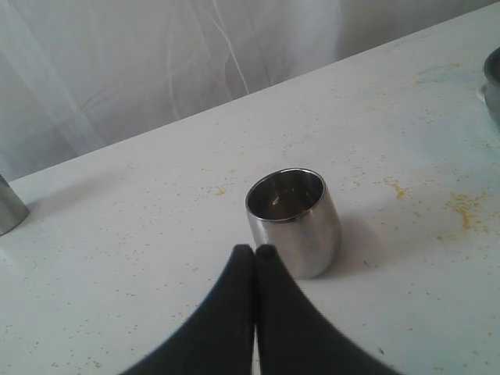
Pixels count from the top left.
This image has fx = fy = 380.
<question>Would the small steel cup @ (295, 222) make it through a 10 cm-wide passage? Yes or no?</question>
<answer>yes</answer>
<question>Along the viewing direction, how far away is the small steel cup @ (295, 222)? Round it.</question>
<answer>Somewhere near 29 cm.</answer>
